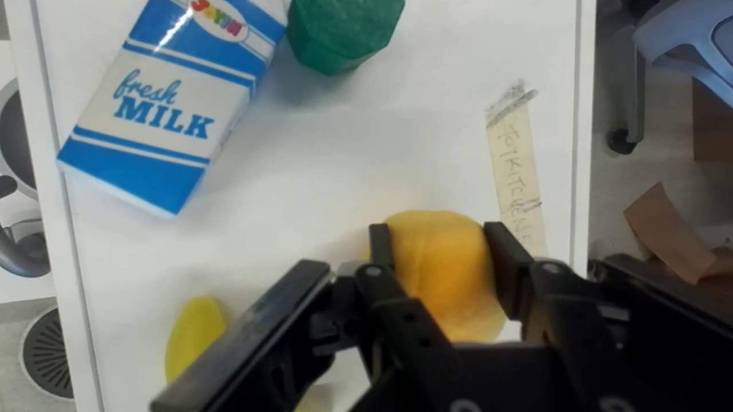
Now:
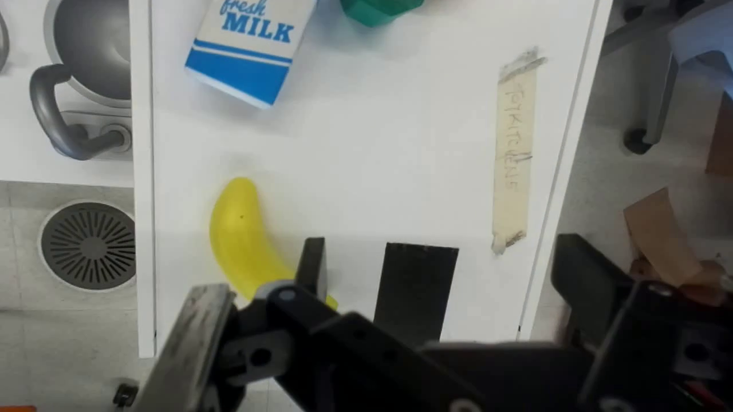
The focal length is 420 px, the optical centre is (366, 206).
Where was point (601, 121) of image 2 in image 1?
hidden
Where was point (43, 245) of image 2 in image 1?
[26, 359]
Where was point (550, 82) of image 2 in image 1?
[545, 116]
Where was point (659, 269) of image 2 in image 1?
[673, 265]
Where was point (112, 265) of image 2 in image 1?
hidden
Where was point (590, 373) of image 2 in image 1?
on the gripper
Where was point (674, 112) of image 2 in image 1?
[650, 107]
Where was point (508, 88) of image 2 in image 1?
[499, 131]
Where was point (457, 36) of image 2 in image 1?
[429, 85]
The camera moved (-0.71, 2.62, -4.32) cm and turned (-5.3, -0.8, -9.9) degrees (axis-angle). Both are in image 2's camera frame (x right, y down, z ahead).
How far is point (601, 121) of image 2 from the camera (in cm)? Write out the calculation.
Match in image 1: hidden, so can't triangulate
Depth by eye ≈ 128.9 cm
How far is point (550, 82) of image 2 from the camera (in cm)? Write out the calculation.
Match in image 1: (545, 116)
Lens distortion: small
With the camera's turn undone = (545, 116) rotated by (5.3, 0.8, 9.9) degrees = (572, 108)
Parallax in y = 108 − 82 = 26 px
Pixels from centre = 108 − 206 = -98 px
Depth = (focal length × move down − pixels from centre × move ahead) ÷ parallax = (420 × 2.62 − (-98) × (-4.32)) ÷ 26 = (1100.4 − 423.36) ÷ 26 = 677.04 ÷ 26 = 26.0 cm
